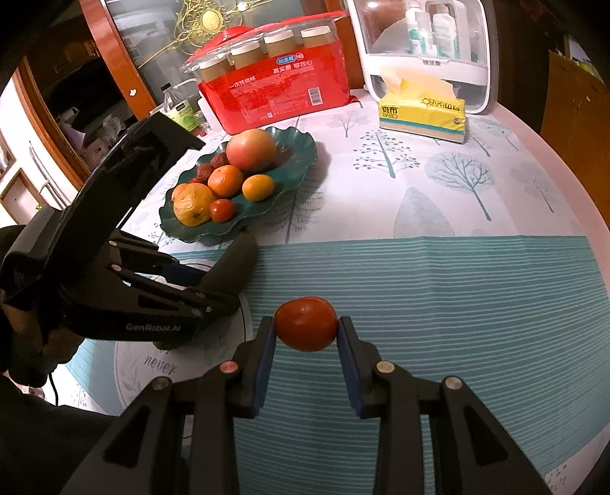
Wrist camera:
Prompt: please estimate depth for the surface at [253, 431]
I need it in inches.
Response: Roughly 5.3 inches from the viewpoint.

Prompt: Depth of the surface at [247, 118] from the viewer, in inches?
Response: Somewhere near 16.0 inches.

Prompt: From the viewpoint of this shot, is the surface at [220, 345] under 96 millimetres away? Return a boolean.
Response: False

